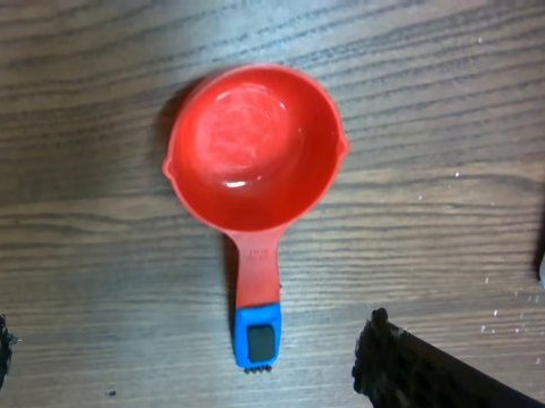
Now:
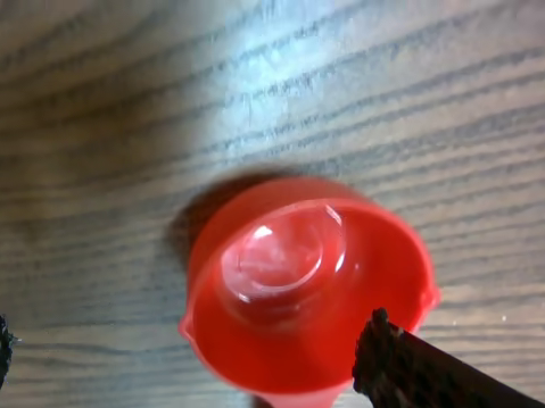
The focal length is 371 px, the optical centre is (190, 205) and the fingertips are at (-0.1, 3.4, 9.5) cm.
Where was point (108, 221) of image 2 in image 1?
[111, 110]
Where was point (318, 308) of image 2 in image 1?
[271, 175]
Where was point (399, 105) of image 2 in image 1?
[328, 19]
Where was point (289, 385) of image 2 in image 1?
[248, 226]
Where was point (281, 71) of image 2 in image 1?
out of view
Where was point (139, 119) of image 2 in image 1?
[135, 27]
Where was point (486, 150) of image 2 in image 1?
[396, 56]
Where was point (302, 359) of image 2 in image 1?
[258, 210]
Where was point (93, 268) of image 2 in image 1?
[100, 149]
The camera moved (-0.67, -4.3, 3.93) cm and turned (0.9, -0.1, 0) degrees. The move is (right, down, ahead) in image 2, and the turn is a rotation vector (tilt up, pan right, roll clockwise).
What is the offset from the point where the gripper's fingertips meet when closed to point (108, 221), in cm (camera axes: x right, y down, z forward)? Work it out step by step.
Same point in image 1: (111, 110)
Lens distortion: small
With the camera's turn undone = (111, 110) rotated by (-0.9, 0.1, 0) degrees = (112, 116)
Disparity in y = 116 − 221 = -105 px
Pixels from centre = 116 − 205 = -89 px
Depth = (focal length × move down − pixels from centre × move ahead) / disparity = (371 × (-4.3) − (-89) × 3.93) / (-105) = (-1595.3 − (-349.77)) / (-105) = -1245.53 / (-105) = 11.9 cm
Right of the camera = (x − centre x) × depth / focal length = (108 − 190) × 11.9 / 371 = -2.6 cm
Down from the camera = (y − centre y) × depth / focal length = (221 − 205) × 11.9 / 371 = 0.5 cm
Offset = (right, down, depth) − fingertips = (-2.6, 0.5, 11.9) − (-0.1, 3.4, 9.5) = (-2.5, -2.9, 2.4) cm
Would closing now pinch that exact spot? no
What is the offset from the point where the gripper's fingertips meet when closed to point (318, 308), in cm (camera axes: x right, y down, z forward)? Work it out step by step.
Same point in image 1: (271, 175)
Lens distortion: small
With the camera's turn undone = (271, 175) rotated by (-0.9, 0.1, 0) degrees = (272, 181)
Disparity in y = 181 − 308 = -127 px
Pixels from centre = 181 − 205 = -24 px
Depth = (focal length × move down − pixels from centre × move ahead) / disparity = (371 × (-4.3) − (-24) × 3.93) / (-127) = (-1595.3 − (-94.32)) / (-127) = -1500.98 / (-127) = 11.8 cm
Right of the camera = (x − centre x) × depth / focal length = (318 − 190) × 11.8 / 371 = 4.1 cm
Down from the camera = (y − centre y) × depth / focal length = (308 − 205) × 11.8 / 371 = 3.3 cm
Offset = (right, down, depth) − fingertips = (4.1, 3.3, 11.8) − (-0.1, 3.4, 9.5) = (4.2, -0.1, 2.3) cm
Would closing now pinch that exact spot? no
